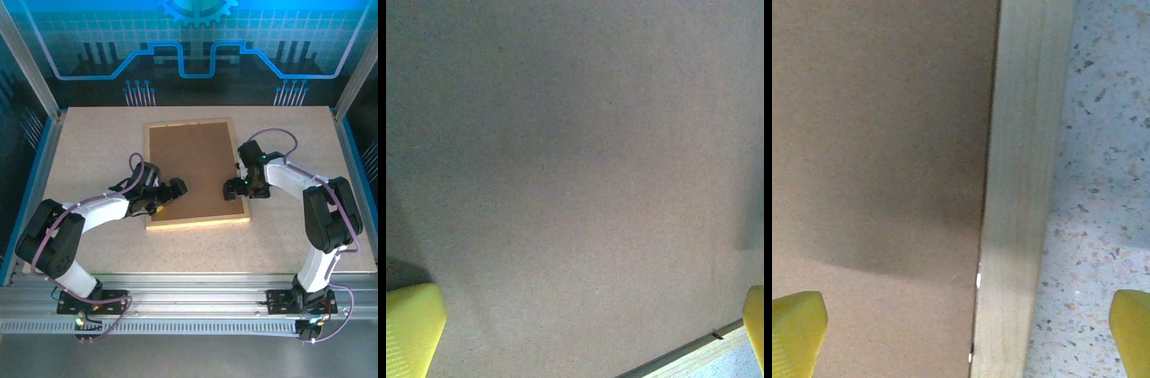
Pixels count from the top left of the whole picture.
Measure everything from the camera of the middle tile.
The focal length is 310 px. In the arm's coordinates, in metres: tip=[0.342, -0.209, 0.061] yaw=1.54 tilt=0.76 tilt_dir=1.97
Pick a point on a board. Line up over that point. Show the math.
Board: at (572, 173)
Where the gripper would land: (524, 258)
Gap right in the picture ≈ 0.019 m
Gap up in the picture ≈ 0.035 m
Picture right, in the arm's axes = (cos(yaw), sin(yaw)) = (cos(1.54), sin(1.54)) = (0.031, 1.000)
Picture up, in the arm's axes = (-sin(yaw), cos(yaw)) = (-1.000, 0.031)
Move = gap right × picture right + gap up × picture up = 0.019 × (0.031, 1.000) + 0.035 × (-1.000, 0.031) = (-0.034, 0.020) m
Goal = tip + move = (0.342, -0.209) + (-0.034, 0.020) = (0.308, -0.189) m
Distance to move = √((-0.034)² + 0.020²) = 0.039 m
Lined up already (within 0.02 m)? 0.039 ≥ 0.02, so no
